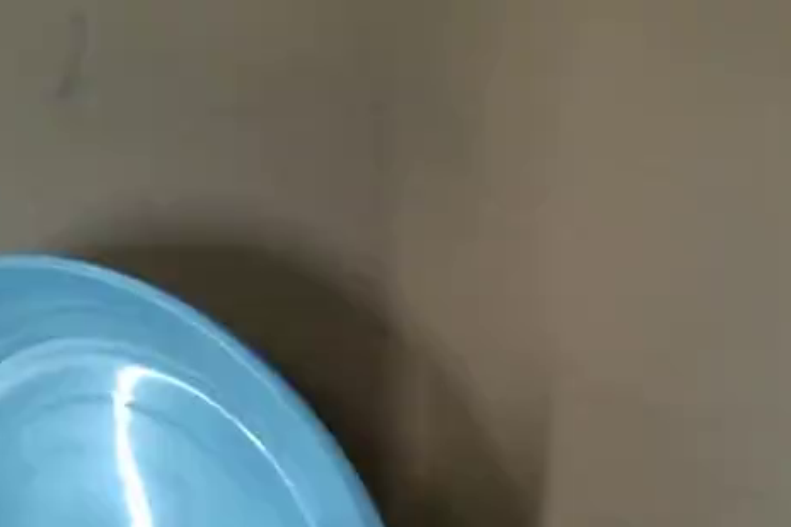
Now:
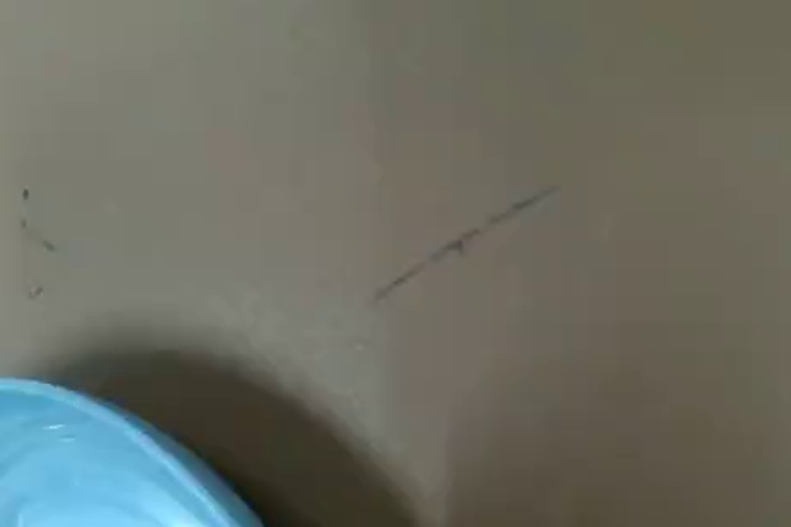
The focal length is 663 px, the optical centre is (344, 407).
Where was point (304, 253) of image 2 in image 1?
out of view
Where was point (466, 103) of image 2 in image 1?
out of view
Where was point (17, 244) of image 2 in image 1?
out of view
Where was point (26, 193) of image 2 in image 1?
out of view
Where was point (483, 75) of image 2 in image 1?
out of view
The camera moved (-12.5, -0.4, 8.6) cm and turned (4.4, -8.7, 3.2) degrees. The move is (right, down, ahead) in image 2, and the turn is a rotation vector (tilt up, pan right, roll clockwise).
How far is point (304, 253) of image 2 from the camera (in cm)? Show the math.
Match in image 1: out of view, so can't triangulate
Estimated depth ≈ 15.2 cm
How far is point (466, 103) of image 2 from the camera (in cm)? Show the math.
Match in image 1: out of view, so can't triangulate
Estimated depth ≈ 12.9 cm
